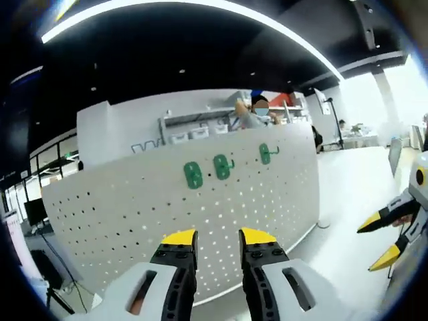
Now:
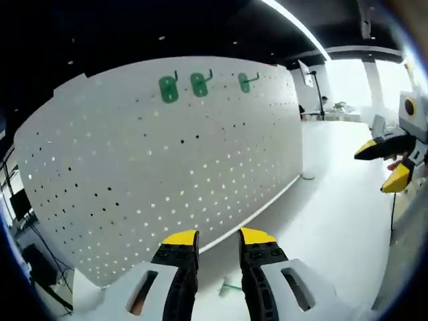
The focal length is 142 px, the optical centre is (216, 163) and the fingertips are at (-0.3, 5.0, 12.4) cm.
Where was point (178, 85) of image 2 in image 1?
[202, 171]
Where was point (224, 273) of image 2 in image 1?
[234, 313]
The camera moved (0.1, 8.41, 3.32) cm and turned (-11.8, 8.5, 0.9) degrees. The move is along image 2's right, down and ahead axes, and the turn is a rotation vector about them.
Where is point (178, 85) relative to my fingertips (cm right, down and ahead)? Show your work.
In image 1: (202, 171)
Lens distortion: too large to triangulate
Depth by eye ≈ 18.7 cm
Right of the camera ≈ -5.8 cm
Down from the camera ≈ -11.7 cm
Offset = (right, down, depth) - fingertips = (-5.8, -11.7, 18.7) - (-0.3, 5.0, 12.4) = (-5.5, -16.7, 6.3) cm
Between the fingers? no
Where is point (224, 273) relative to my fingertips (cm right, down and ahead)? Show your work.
In image 1: (234, 313)
Lens distortion: too large to triangulate
Depth by eye ≈ 20.4 cm
Right of the camera ≈ 1.4 cm
Down from the camera ≈ 20.1 cm
Offset = (right, down, depth) - fingertips = (1.4, 20.1, 20.4) - (-0.3, 5.0, 12.4) = (1.7, 15.1, 8.0) cm
Between the fingers? no
